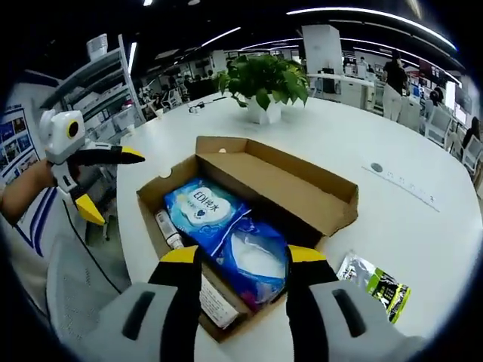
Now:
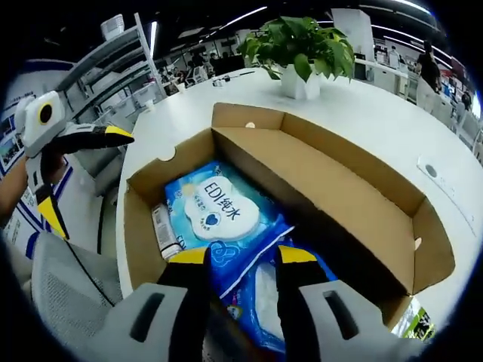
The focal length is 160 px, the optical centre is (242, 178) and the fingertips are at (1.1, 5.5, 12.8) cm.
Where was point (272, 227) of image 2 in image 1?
[237, 211]
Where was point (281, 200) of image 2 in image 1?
[243, 196]
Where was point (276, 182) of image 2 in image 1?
[241, 187]
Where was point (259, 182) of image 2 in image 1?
[229, 188]
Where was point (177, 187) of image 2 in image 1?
[173, 196]
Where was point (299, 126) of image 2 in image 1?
[259, 148]
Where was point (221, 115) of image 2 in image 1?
[202, 144]
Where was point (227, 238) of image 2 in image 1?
[212, 222]
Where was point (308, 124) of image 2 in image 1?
[265, 146]
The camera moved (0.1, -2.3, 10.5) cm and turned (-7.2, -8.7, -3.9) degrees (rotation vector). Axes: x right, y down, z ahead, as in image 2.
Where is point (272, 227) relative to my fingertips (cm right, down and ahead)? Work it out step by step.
Same point in image 1: (237, 211)
Lens distortion: small
With the camera's turn undone = (237, 211) rotated by (7.2, 8.7, 3.9) degrees = (260, 191)
Shift in y = 191 - 227 = -36 px
Pixels from centre = 191 - 178 = 13 px
Depth = (focal length · move down - pixels from centre · move ahead) / shift = (160 · (-2.3) - 13 · 10.5) / (-36) = (-368 - 136.5) / (-36) = -504.5 / (-36) = 14.0 cm
Right of the camera ≈ 2.7 cm
Down from the camera ≈ 4.5 cm
From the fingertips = (right, down, depth) - fingertips = (2.7, 4.5, 14.0) - (1.1, 5.5, 12.8) = (1.6, -1.0, 1.2) cm
Would closing now pinch that exact spot? maybe
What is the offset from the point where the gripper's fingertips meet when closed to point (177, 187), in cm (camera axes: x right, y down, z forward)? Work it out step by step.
Same point in image 1: (173, 196)
Lens distortion: too large to triangulate
Depth by eye ≈ 22.6 cm
Right of the camera ≈ -9.7 cm
Down from the camera ≈ 1.4 cm
From the fingertips = (right, down, depth) - fingertips = (-9.7, 1.4, 22.6) - (1.1, 5.5, 12.8) = (-10.8, -4.1, 9.8) cm
Would closing now pinch that exact spot? no
